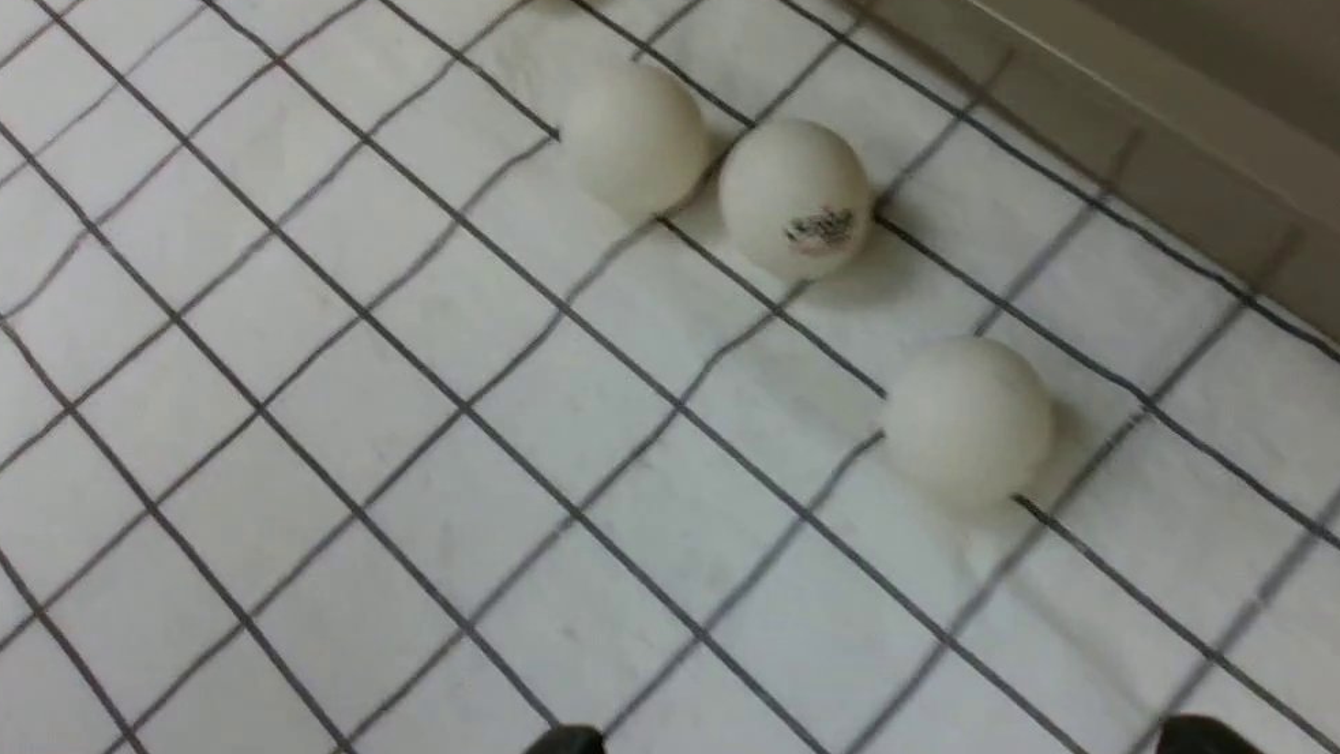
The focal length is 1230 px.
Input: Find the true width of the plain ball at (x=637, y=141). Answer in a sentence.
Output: The span of the plain ball at (x=637, y=141) from edge to edge is 3.9 centimetres.
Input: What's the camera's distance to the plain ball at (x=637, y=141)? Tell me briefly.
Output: The depth at the plain ball at (x=637, y=141) is 33.5 centimetres.
